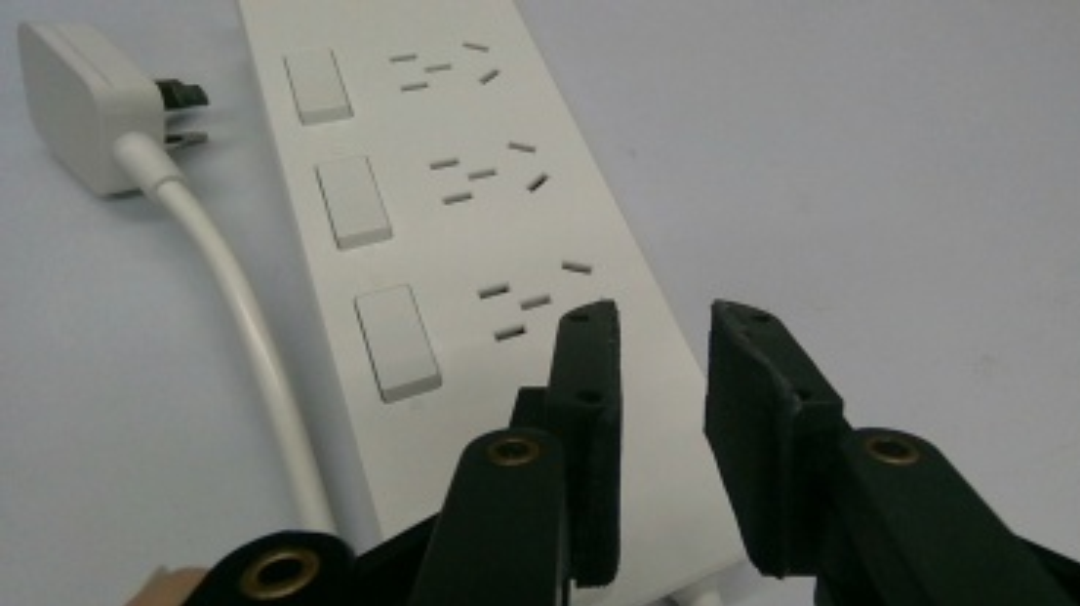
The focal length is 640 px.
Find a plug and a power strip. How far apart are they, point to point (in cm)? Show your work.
Plug: at (98, 101), depth ~ 15.8 cm
Power strip: at (463, 226), depth ~ 17.1 cm
Difference across the image ~ 9.4 cm
Depth difference = 17.1 - 15.8 = 1.3 cm
Straight-line distance = sqrt(difference across the image**2 + depth difference**2) = sqrt(9.4**2 + 1.3**2) = 9.5 cm
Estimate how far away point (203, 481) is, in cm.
15.4
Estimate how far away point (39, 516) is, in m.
0.145
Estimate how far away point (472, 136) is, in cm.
18.6
